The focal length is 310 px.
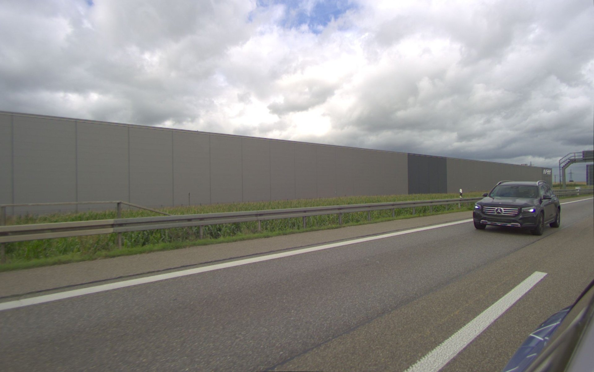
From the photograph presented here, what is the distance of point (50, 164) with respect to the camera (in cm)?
4621

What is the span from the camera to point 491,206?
33.0 feet

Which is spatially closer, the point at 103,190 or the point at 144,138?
the point at 103,190

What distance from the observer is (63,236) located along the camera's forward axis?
255 inches

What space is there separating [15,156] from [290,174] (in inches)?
1966

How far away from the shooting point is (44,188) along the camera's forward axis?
45.7 metres

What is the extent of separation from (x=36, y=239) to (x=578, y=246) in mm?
12282

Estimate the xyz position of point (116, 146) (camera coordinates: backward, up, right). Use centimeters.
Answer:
(-5168, 577, -2973)

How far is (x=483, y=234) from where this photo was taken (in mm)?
9042

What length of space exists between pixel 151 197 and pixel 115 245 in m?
45.8

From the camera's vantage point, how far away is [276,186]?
236ft

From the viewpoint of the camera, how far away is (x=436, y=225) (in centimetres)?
1127

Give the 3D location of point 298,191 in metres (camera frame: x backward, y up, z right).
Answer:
(-76.34, -2.22, 1.25)

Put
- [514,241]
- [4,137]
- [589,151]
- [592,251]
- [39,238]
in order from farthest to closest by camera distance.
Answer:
[589,151] → [4,137] → [514,241] → [592,251] → [39,238]

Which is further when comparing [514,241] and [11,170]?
[11,170]

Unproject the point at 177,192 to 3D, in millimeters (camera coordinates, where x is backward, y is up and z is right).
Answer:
(-57874, -1849, -21800)

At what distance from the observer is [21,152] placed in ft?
145

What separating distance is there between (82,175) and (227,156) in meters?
25.7

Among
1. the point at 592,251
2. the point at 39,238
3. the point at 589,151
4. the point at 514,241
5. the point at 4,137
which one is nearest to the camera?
the point at 39,238

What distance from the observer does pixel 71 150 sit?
47815 mm

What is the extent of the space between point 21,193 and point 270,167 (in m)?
43.6

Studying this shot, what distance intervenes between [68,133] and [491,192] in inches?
2211

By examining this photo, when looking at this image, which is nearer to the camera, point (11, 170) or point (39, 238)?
point (39, 238)
